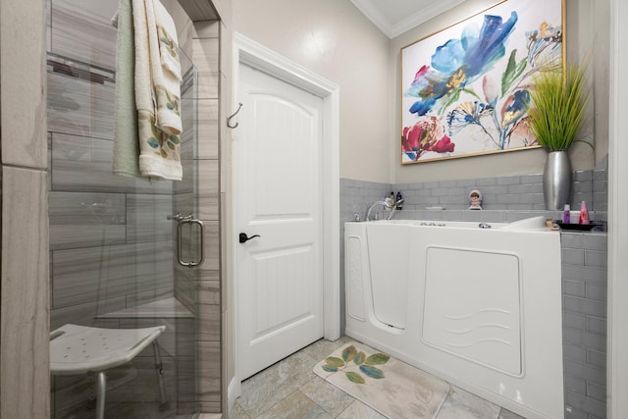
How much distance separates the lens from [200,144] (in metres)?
1.22

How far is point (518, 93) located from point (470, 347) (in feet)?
6.00

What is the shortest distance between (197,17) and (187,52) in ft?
0.58

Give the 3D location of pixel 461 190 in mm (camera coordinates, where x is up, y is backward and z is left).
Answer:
(161, -2246, -1274)

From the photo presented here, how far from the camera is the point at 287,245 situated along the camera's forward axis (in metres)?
1.85

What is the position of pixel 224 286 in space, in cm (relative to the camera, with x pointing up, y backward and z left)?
(-37, -126, 43)

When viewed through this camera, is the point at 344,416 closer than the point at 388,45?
Yes

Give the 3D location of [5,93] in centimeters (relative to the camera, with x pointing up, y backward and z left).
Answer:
(16, -36, 43)

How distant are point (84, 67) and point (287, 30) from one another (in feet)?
3.93

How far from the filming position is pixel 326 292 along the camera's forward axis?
208 centimetres

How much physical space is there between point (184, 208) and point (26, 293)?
0.81 m

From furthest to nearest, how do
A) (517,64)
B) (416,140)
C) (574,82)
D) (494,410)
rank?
(416,140) → (517,64) → (574,82) → (494,410)

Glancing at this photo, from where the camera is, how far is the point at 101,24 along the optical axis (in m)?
1.06

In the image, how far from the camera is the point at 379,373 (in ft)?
5.38

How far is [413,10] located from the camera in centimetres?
241

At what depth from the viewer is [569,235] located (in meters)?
1.18

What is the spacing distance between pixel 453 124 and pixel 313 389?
2.29 m

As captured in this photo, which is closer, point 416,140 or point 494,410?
point 494,410

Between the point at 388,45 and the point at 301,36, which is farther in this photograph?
the point at 388,45

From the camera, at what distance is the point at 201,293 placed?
1230mm

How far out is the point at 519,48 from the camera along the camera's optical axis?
194 cm

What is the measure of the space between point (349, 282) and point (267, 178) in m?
1.05

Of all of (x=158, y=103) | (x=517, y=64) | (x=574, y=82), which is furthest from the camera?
(x=517, y=64)
